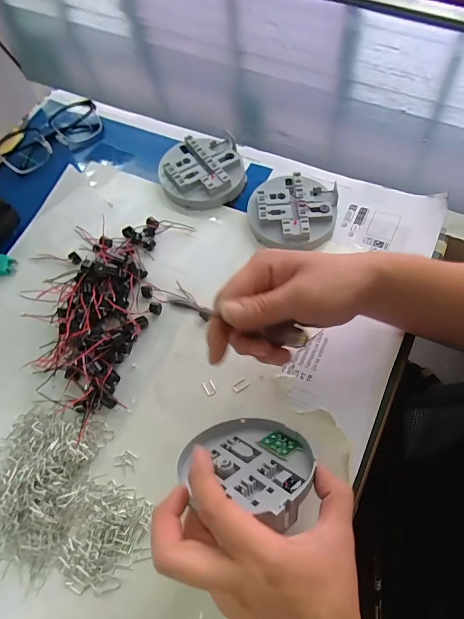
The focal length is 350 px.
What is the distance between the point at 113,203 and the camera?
1.621 feet

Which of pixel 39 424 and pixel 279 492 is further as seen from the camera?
pixel 39 424

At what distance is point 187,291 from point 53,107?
37.8cm

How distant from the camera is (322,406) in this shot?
0.317 meters

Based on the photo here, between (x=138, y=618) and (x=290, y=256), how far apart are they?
306mm

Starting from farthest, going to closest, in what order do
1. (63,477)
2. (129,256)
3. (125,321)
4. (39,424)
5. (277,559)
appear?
(129,256), (125,321), (39,424), (63,477), (277,559)

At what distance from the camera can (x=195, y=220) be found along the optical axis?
1.516 feet

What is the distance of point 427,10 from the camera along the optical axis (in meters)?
0.663

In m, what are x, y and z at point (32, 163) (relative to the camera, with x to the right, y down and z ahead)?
(-0.249, -0.174, 0.566)

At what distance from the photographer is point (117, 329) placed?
1.267 feet

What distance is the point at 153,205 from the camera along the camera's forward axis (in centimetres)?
48.2

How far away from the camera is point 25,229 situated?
1.591 feet

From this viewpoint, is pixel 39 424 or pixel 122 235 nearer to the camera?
pixel 39 424

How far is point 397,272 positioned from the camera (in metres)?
0.276

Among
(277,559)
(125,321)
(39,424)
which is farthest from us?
(125,321)

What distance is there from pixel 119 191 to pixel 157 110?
2376 mm

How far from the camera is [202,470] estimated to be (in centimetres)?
21.5

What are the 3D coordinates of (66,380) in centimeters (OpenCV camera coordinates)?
(-15.9, 7.7, 37.2)

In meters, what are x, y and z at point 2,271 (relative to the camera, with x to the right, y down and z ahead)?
(-0.241, -0.030, 0.447)

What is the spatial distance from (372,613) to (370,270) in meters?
0.397

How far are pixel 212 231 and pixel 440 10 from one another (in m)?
0.569

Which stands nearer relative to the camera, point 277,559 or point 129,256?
point 277,559

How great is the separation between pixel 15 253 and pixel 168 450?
299 millimetres
